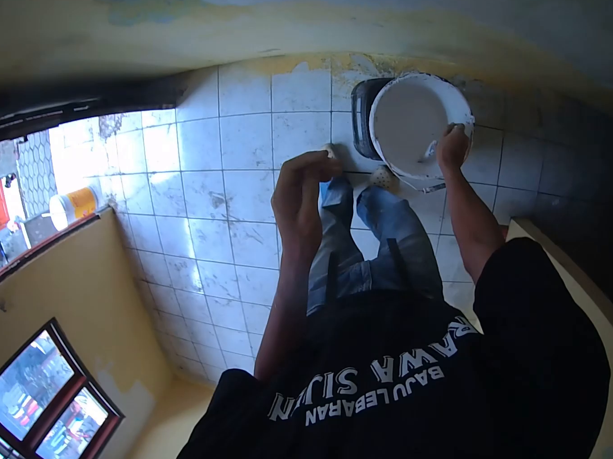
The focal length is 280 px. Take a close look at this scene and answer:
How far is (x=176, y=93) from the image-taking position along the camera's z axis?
1361 millimetres

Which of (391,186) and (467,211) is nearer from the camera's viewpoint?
(467,211)

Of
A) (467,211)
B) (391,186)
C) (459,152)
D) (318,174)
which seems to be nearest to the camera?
(318,174)

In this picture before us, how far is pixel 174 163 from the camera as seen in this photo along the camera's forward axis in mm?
1586

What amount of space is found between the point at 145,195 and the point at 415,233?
1.735 metres

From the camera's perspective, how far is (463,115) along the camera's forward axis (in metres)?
0.611

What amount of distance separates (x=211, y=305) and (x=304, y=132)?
4.795 ft

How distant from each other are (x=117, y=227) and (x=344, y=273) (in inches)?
82.30

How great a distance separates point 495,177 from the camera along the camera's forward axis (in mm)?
1205

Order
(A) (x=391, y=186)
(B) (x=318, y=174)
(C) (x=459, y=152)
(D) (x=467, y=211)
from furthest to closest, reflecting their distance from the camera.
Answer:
(A) (x=391, y=186), (C) (x=459, y=152), (D) (x=467, y=211), (B) (x=318, y=174)

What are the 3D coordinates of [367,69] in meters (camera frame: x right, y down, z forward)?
(0.288, -0.764, 1.131)

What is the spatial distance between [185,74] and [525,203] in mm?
2096

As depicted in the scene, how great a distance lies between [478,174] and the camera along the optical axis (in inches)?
49.27

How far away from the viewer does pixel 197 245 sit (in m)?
1.773

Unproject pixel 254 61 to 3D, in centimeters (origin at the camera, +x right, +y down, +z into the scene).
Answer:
(-27.7, -87.3, 122.5)

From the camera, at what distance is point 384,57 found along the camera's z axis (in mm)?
1105

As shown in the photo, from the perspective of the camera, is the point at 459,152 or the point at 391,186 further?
the point at 391,186

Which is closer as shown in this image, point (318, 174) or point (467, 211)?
point (318, 174)

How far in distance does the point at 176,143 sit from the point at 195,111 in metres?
0.255

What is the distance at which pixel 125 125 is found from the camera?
154.8 centimetres

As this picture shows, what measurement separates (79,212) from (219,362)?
183.9cm

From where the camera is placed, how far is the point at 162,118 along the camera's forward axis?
1.467 meters

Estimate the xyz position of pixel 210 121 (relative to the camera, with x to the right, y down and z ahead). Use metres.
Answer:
(-0.549, -0.613, 1.417)
